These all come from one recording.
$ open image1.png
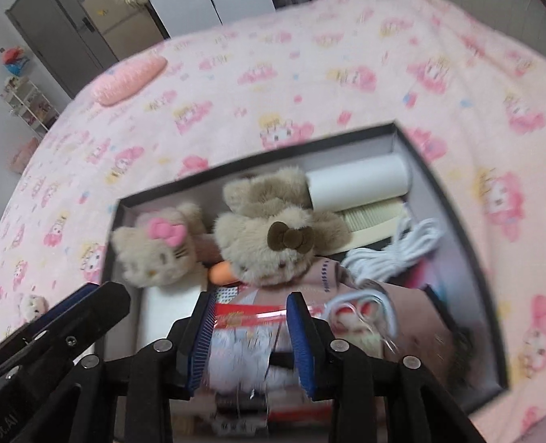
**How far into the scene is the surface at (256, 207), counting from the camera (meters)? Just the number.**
0.187

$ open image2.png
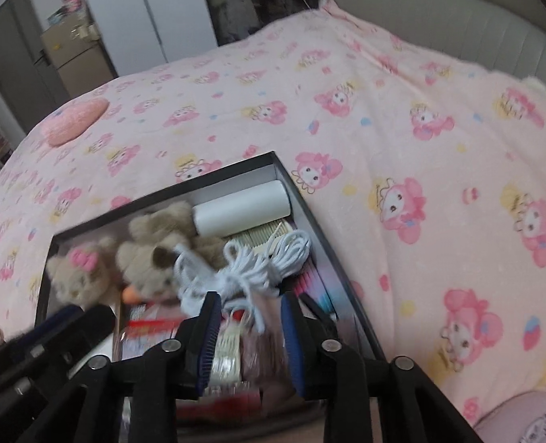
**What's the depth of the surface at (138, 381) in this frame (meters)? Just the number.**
0.050

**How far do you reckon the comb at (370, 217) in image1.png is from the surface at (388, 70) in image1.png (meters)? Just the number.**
0.328

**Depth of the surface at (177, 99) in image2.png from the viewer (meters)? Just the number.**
0.568

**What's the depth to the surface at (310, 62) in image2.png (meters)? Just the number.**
0.496

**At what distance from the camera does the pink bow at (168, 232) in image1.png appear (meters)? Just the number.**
0.183

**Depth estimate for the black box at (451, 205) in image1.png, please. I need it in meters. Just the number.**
0.148

